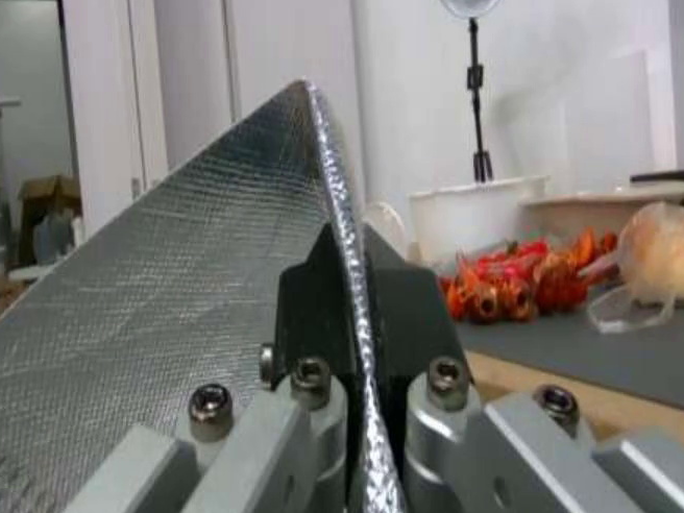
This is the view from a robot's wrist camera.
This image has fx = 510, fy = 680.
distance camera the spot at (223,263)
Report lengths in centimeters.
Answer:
Around 17.3 centimeters
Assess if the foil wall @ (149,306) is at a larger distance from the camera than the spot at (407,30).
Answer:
No
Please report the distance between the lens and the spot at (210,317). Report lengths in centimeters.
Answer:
Around 17.5 centimeters
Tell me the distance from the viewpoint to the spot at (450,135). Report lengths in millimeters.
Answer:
Around 1284 millimeters
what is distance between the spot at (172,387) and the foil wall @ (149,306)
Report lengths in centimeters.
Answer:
Around 2.3 centimeters
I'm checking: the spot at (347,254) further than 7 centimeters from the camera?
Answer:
Yes
